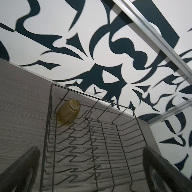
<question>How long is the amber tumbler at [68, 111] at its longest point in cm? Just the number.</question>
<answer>10.1</answer>
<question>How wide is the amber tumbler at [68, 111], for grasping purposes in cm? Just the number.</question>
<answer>6.8</answer>
